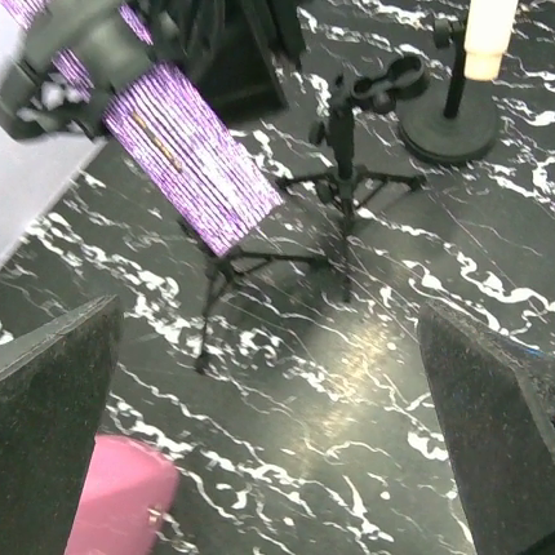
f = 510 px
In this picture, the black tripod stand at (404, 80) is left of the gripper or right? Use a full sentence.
In the photo, the black tripod stand at (404, 80) is found to the right of the gripper.

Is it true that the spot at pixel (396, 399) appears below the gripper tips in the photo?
Yes.

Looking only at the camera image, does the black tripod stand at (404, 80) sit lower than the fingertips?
No.

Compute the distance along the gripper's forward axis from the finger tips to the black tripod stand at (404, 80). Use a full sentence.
Ignoring sideways offset, the black tripod stand at (404, 80) is ahead of the fingertips along the approach axis by 9.6 in.

